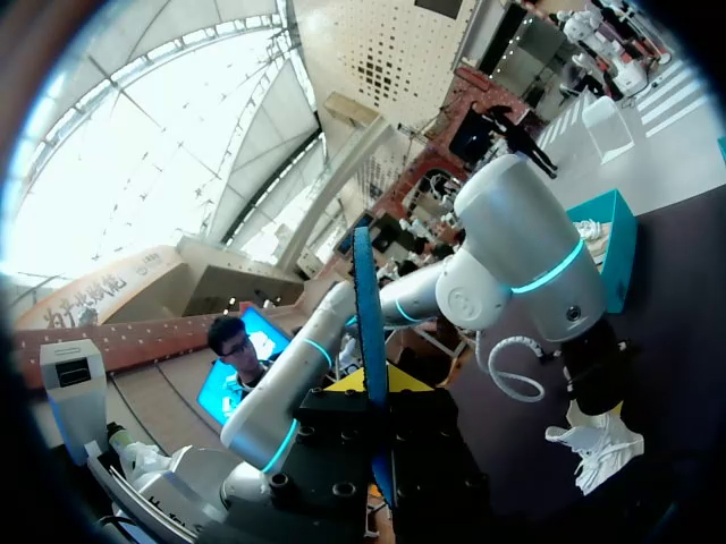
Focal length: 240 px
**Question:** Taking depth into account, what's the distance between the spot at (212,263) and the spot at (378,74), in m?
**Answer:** 7.287 m.

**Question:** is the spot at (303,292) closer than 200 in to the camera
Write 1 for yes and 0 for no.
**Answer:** 0

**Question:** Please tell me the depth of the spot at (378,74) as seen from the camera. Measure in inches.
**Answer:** 211.1 in.

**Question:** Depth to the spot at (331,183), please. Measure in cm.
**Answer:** 713.4 cm.

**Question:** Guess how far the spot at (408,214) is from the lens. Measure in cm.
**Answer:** 661.5 cm.

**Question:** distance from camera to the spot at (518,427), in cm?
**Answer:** 43.1 cm.

